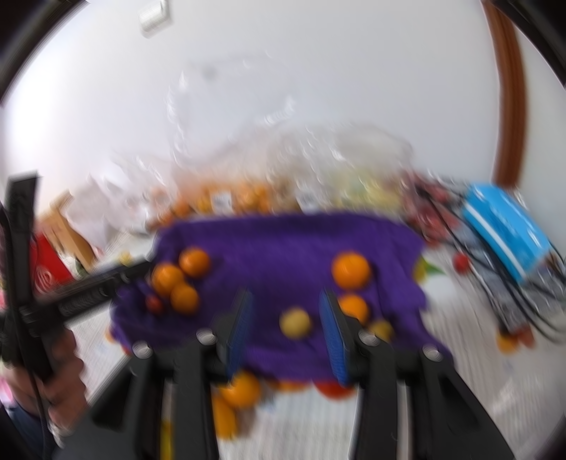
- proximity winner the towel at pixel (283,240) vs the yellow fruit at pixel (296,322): the yellow fruit
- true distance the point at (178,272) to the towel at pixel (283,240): 15 cm
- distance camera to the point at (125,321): 19 cm
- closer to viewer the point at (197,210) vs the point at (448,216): the point at (448,216)
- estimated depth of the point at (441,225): 25 cm
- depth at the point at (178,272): 25 cm
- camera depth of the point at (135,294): 23 cm
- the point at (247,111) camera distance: 33 cm
